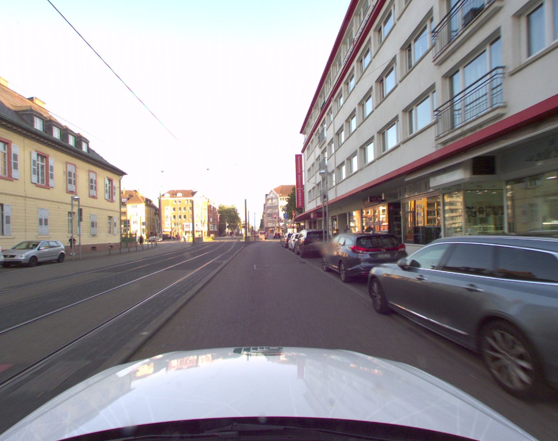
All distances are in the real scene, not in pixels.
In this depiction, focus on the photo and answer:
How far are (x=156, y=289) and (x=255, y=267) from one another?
6.13 meters

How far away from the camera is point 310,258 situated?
17196 millimetres

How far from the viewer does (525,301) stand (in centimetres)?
283

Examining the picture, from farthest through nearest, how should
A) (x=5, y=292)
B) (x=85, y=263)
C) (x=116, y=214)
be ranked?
(x=116, y=214) → (x=85, y=263) → (x=5, y=292)

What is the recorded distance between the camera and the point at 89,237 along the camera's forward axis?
27.9 m

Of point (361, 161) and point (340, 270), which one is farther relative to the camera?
point (361, 161)

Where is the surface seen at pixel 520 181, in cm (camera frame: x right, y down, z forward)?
(623, -98, 855)

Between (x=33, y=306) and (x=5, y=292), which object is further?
(x=5, y=292)

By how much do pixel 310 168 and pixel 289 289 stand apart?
109ft

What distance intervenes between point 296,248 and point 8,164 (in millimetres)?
19791

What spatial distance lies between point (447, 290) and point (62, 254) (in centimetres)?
2152

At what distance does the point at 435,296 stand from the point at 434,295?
1.7 inches

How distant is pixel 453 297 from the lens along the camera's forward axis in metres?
3.68

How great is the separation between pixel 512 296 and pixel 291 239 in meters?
21.7

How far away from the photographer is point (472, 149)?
26.9ft

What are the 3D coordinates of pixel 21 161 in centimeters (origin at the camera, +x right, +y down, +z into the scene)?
(-1792, -405, 1994)

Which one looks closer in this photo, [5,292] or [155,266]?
[5,292]

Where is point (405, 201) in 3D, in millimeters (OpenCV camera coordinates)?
(5659, -831, 14483)

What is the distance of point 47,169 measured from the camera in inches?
885

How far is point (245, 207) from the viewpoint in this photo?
46395mm

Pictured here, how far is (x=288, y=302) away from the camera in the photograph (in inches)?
262

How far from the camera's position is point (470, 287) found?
11.4 feet

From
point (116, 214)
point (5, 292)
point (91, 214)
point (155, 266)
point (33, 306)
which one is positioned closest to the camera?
point (33, 306)
